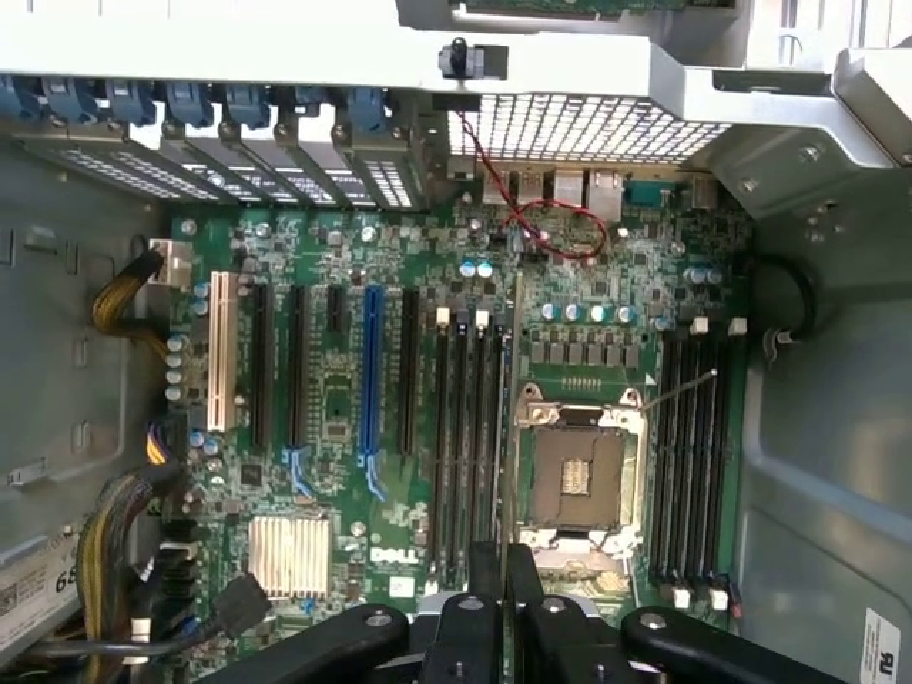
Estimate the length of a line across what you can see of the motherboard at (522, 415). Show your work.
True size ≈ 30.9 cm
Edge pixels: (187, 442), (739, 398)
Size in the image = sqrt((739 - 187)^2 + (442 - 398)^2) = 554 px
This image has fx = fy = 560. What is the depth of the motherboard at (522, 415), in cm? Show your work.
Distance from the camera = focal length * true size / size in the image = 560 * 30.9 / 554 = 31.2 cm
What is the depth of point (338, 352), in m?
0.315
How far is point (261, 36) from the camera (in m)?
0.157
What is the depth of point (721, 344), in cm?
30.7
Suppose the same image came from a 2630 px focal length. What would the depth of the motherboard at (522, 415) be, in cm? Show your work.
Distance from the camera = focal length * true size / size in the image = 2630 * 30.9 / 554 = 146.7 cm
